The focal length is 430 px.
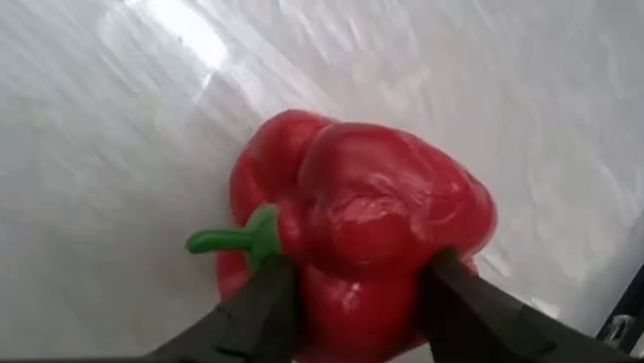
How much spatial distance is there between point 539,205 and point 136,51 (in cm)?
16.1

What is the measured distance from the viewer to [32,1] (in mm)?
123

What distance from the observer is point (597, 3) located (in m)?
0.175

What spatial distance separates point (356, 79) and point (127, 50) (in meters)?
0.075

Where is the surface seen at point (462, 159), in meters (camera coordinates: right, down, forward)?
(0.054, -0.008, 0.165)

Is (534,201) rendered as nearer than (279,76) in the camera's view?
No

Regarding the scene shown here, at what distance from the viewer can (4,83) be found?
12.3cm

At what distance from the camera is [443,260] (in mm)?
98

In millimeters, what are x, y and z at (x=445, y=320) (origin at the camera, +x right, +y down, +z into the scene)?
(24, 27, 83)

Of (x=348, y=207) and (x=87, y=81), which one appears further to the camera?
(x=87, y=81)

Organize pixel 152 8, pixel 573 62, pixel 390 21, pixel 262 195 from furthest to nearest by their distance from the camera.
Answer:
pixel 573 62 > pixel 390 21 > pixel 152 8 > pixel 262 195

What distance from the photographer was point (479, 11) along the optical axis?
16.1cm

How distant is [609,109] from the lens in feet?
0.593

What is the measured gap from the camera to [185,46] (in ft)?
0.444

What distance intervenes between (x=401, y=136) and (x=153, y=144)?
0.079 meters

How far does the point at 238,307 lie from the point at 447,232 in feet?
0.174

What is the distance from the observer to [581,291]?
18.5cm

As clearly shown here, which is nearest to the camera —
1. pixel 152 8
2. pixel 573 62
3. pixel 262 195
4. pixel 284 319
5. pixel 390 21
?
pixel 284 319

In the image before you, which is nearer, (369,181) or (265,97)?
(369,181)

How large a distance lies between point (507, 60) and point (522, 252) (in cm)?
7.7

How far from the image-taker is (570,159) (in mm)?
177

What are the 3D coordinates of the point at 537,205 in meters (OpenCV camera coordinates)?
(0.088, 0.010, 0.175)

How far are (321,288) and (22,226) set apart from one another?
9.8 centimetres
